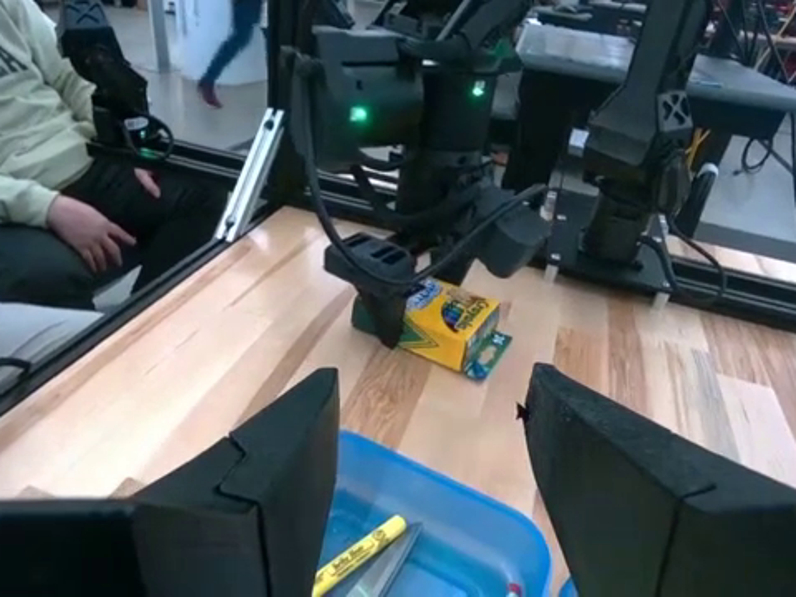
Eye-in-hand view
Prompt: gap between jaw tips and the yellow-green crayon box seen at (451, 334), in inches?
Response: That's about 11.4 inches.

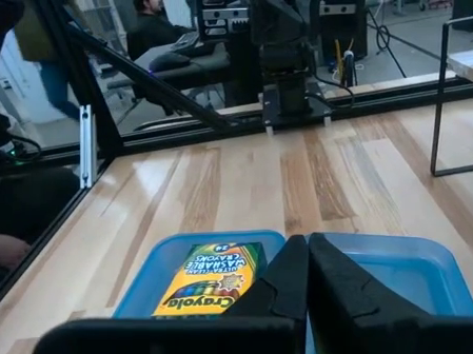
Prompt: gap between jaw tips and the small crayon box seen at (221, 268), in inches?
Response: That's about 7.5 inches.

